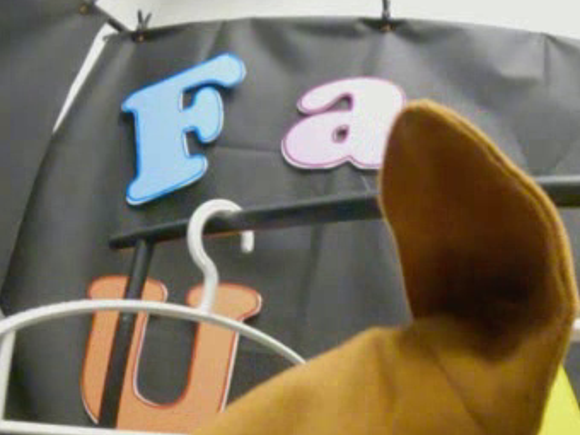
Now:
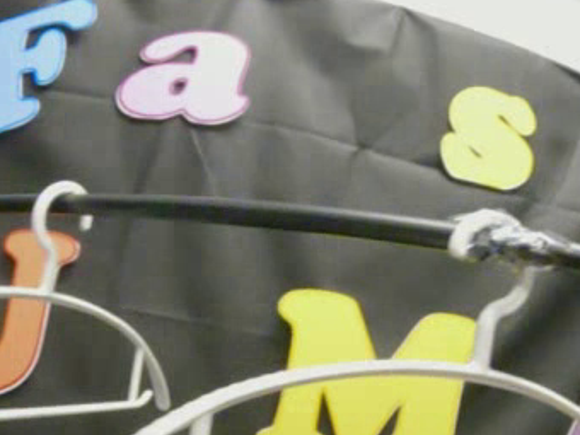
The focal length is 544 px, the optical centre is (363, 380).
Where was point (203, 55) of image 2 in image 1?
[359, 101]
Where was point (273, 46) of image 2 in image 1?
[426, 86]
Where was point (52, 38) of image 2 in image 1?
[206, 96]
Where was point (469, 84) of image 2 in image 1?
out of view
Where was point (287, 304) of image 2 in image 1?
hidden
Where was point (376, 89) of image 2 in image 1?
[539, 118]
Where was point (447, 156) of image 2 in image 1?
out of view
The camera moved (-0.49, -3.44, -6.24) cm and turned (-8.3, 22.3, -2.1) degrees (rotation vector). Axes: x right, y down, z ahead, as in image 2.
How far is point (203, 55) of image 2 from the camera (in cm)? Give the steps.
Match in image 1: (359, 101)
Lens distortion: too large to triangulate
Depth ≈ 77.4 cm
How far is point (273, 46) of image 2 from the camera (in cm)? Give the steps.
Match in image 1: (426, 86)
Lens distortion: too large to triangulate
Depth ≈ 80.2 cm
